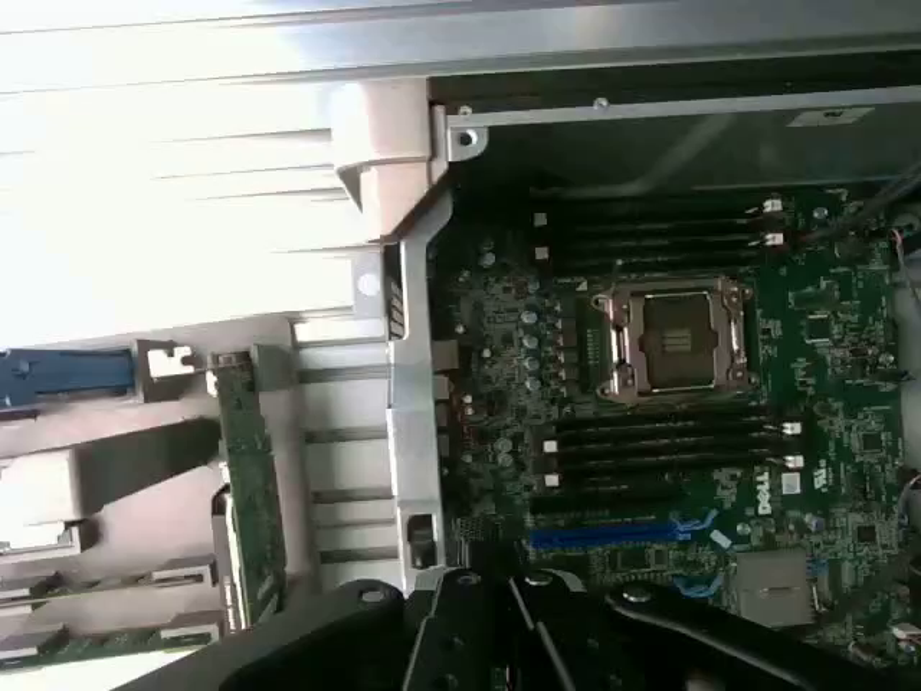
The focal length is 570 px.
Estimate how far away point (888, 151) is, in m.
0.307
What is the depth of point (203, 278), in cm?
37.2
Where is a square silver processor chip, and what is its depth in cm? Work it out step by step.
Location: (677, 330)
Edge pixels: (610, 344), (742, 335)
Apparent size = sqrt((742 - 610)^2 + (344 - 335)^2) = 132 px
Physical size ≈ 8.3 cm
Depth = focal length * physical size / apparent size = 570 * 8.3 / 132 = 35.8 cm
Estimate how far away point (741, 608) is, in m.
0.351
